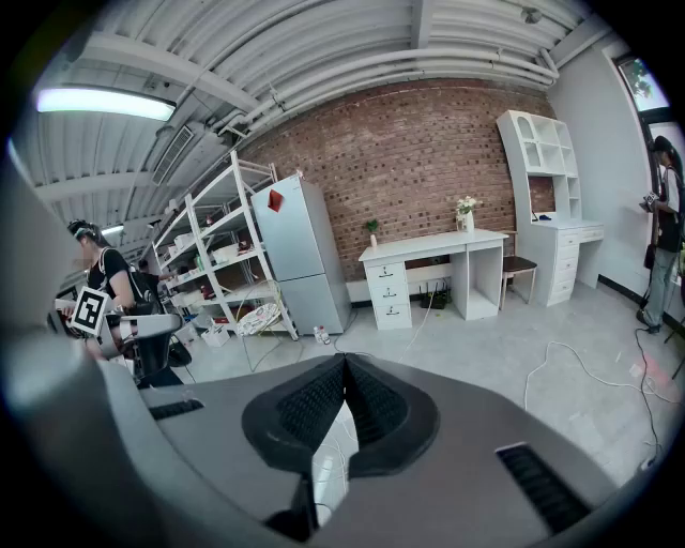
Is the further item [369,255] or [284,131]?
[284,131]

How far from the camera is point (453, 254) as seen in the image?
54.82 inches

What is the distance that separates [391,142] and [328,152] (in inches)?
27.10

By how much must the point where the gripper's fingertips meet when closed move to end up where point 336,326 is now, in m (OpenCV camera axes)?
(-0.073, 0.469, 1.421)

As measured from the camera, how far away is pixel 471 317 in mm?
1228

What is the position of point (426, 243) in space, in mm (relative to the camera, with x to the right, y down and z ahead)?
(696, -255, 1282)

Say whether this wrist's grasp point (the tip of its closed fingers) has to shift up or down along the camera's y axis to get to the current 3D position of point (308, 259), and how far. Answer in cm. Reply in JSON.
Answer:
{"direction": "up", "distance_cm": 17.1}

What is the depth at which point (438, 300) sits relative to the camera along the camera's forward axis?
160.2 cm

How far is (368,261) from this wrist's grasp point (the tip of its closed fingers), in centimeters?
122.2

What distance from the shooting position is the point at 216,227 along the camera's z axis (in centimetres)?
141.6

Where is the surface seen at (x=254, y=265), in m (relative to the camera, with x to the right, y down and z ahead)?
(-1.348, -0.111, 2.220)

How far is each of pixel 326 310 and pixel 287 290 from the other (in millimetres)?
430

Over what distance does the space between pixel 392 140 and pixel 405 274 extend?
1390mm

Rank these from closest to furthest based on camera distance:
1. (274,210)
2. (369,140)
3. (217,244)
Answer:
(274,210) → (369,140) → (217,244)

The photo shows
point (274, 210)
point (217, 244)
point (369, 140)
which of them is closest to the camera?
point (274, 210)

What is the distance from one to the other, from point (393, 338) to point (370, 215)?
126.1cm

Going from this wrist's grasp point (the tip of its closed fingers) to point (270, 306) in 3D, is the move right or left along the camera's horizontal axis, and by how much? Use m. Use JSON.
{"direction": "left", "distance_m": 0.677}

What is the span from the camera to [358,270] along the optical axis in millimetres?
1927

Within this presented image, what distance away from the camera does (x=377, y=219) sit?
168.6cm

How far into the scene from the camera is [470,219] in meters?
1.229

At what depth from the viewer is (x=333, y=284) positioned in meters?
1.525

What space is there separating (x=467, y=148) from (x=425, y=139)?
46.4 cm

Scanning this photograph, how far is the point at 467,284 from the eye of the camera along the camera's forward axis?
1.147 m

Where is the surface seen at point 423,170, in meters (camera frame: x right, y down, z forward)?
(0.805, -1.056, 1.403)

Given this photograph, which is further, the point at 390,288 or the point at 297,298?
the point at 297,298

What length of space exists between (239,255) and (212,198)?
924mm

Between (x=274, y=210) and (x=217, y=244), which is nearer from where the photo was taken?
(x=274, y=210)
